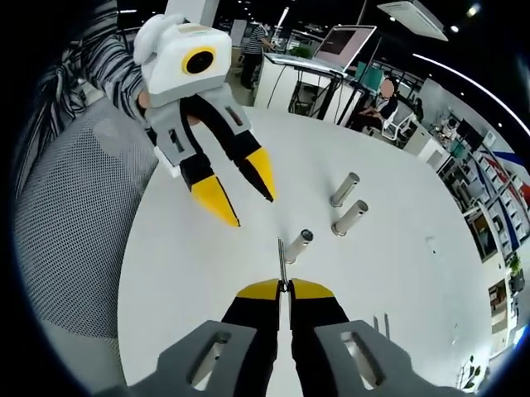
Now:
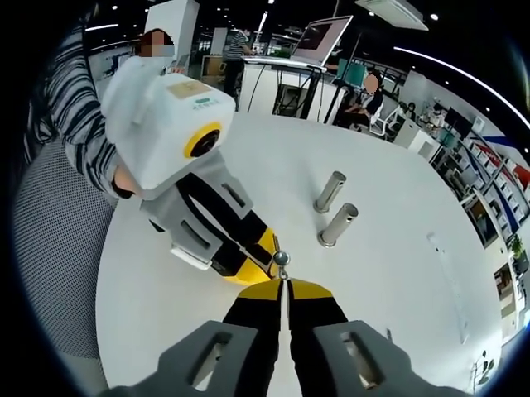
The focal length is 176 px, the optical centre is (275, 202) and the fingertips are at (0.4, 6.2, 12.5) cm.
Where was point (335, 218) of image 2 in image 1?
[348, 212]
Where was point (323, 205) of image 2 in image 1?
[337, 201]
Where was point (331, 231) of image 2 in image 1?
[344, 222]
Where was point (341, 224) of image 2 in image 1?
[353, 217]
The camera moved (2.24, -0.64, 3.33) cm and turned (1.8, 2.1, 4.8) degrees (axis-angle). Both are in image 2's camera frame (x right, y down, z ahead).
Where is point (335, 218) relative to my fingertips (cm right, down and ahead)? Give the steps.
Same point in image 1: (348, 212)
Lens distortion: small
Without the rotation = (348, 212) rotated by (-1.8, -2.1, -4.8) degrees = (341, 212)
Shift in x = 341 - 335 = 6 px, too small to triangulate
Depth ≈ 18.9 cm
Right of the camera ≈ 6.7 cm
Down from the camera ≈ 1.8 cm
Offset = (right, down, depth) - fingertips = (6.7, 1.8, 18.9) - (0.4, 6.2, 12.5) = (6.3, -4.4, 6.4) cm
Would the fingertips close on that exact spot? no
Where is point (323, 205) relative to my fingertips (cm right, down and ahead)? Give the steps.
Same point in image 1: (337, 201)
Lens distortion: small
Without the rotation = (337, 201) rotated by (-1.8, -2.1, -4.8) degrees = (330, 202)
Shift in x = 330 - 323 = 7 px, too small to triangulate
Depth ≈ 24.1 cm
Right of the camera = (x - centre x) × depth / focal length = (323 - 275) × 24.1 / 176 = 6.6 cm
Down from the camera = (y - centre y) × depth / focal length = (205 - 202) × 24.1 / 176 = 0.4 cm
Offset = (right, down, depth) - fingertips = (6.6, 0.4, 24.1) - (0.4, 6.2, 12.5) = (6.2, -5.8, 11.6) cm
Would the fingertips close on that exact spot? no
